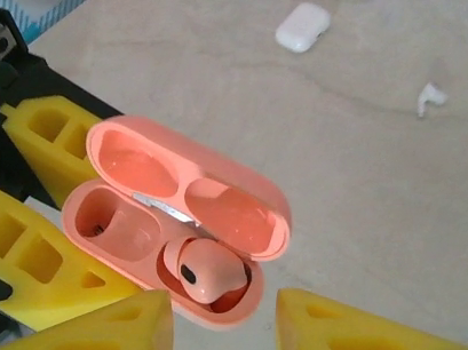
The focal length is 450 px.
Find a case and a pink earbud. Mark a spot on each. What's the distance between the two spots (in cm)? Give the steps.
Case: at (166, 188), depth ≈ 12.1 cm
Pink earbud: at (209, 270), depth ≈ 10.8 cm
Gap across the image ≈ 2.2 cm
Depth gap = 12.1 - 10.8 = 1.3 cm
Total distance = sqrt(gap across the image^2 + depth gap^2) = sqrt(2.2^2 + 1.3^2) = 2.6 cm
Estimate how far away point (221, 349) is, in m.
0.369
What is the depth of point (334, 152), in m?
0.422
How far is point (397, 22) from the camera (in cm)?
47.0
